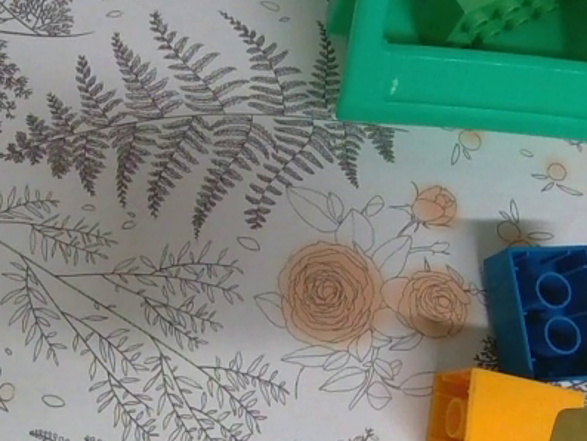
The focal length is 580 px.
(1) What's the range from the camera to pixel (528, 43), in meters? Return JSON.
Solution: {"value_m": 0.27}
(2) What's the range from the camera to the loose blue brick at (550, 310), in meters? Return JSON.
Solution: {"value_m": 0.21}
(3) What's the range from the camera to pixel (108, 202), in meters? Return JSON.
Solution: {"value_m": 0.22}
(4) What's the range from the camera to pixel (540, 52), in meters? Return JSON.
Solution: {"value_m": 0.27}
